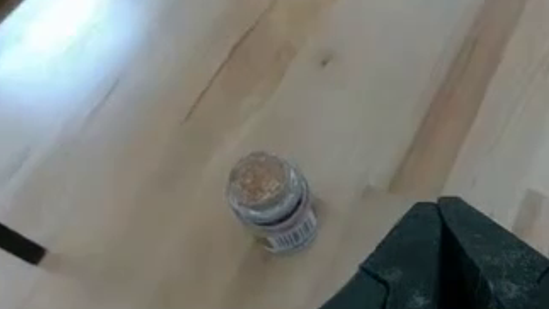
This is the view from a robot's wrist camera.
> How far away from the viewer does the spot at pixel (46, 128) sit?
41.7 cm
> how far is it the spot at pixel (527, 146) to the spot at pixel (75, 56)
33.5 cm
> Where along the depth axis is the spot at pixel (527, 146), counting from the camera?
31.3 cm
> Find which of the spot at pixel (148, 196) and the spot at pixel (517, 230) lies farther from the camera.
The spot at pixel (148, 196)
> Estimate the true distance between the spot at pixel (432, 274) and the spot at pixel (46, 128).
38.9 cm
> The spot at pixel (75, 56) is less than 20 cm from camera, true?
No
> The spot at pixel (432, 274) — depth?
7.1 cm
